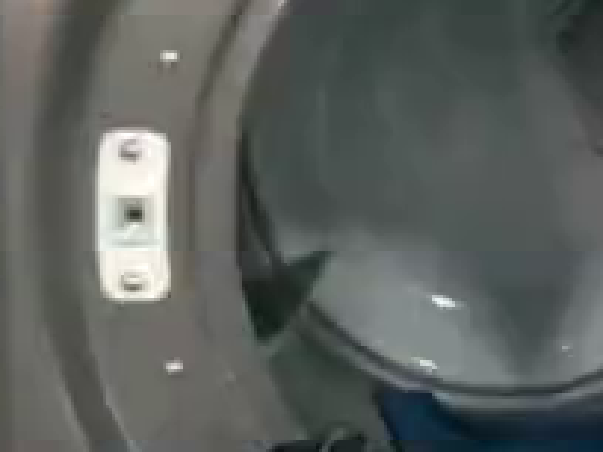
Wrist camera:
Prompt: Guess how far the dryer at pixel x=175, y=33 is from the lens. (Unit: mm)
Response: 36mm

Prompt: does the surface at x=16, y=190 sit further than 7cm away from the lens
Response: no

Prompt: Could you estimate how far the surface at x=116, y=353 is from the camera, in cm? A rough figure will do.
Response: 4cm

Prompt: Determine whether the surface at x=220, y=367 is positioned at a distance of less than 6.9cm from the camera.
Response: yes

